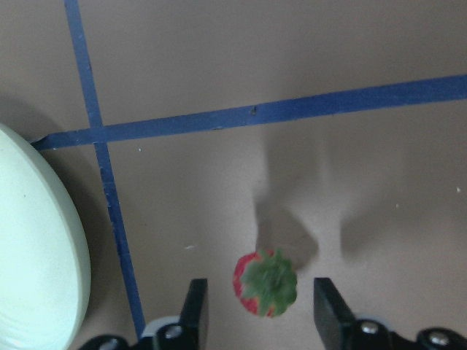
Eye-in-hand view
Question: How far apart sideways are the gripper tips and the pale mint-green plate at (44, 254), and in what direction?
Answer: Left 14.8 cm.

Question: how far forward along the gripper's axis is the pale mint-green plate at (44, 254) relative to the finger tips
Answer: Approx. 7.8 cm.

